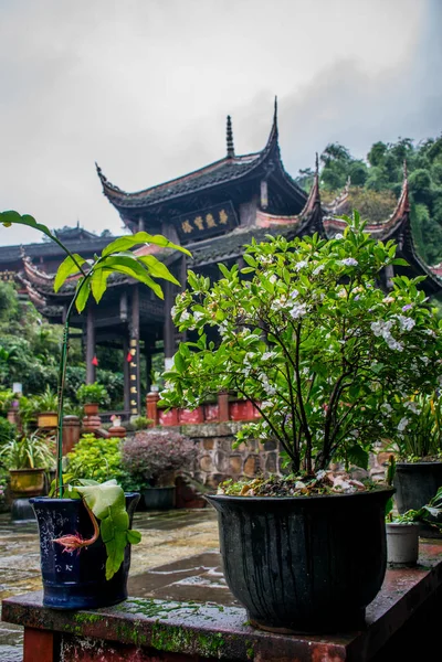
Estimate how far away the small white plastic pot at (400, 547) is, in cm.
222.1
